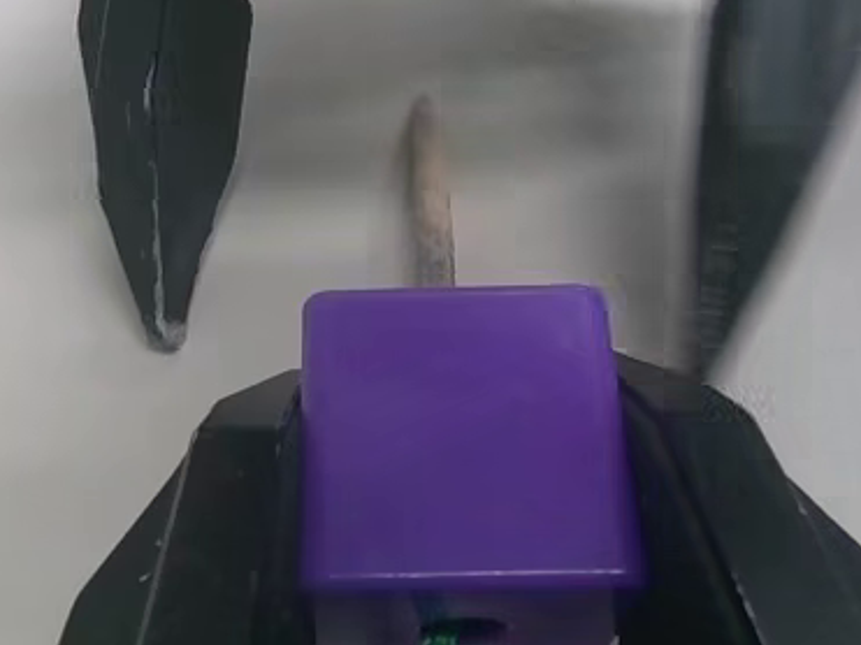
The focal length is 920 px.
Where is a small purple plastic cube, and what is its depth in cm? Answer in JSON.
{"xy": [469, 451], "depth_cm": 7.8}
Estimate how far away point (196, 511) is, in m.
0.070
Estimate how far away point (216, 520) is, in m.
0.069
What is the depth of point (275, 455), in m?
0.074
